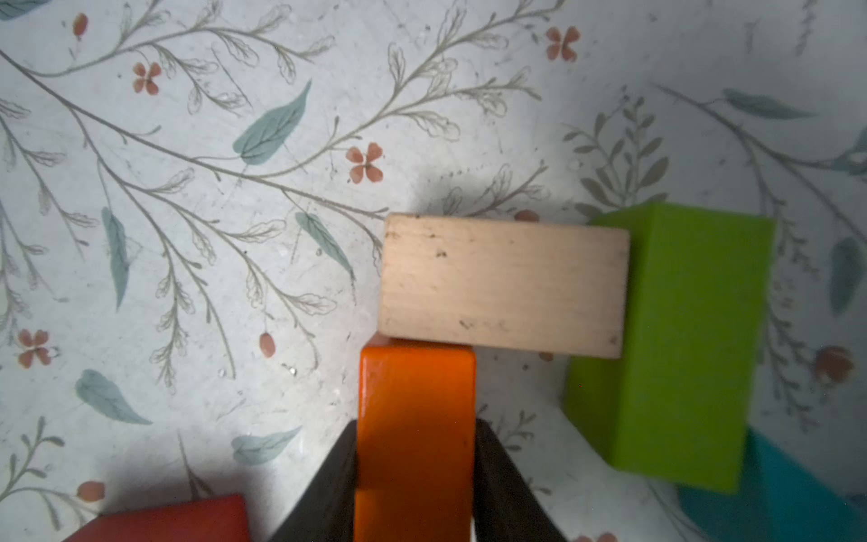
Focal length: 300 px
Relative to my fingers, the tan block at x=502, y=283 is on my right.
Relative to my fingers, the green block at x=671, y=342 is on my right.
The in-plane displacement between the gripper axis and the upright orange block at x=416, y=423 amounts to 0.1 cm left and 2.1 cm up.
In image space, the end effector points at the tan block at x=502, y=283 after moving up.
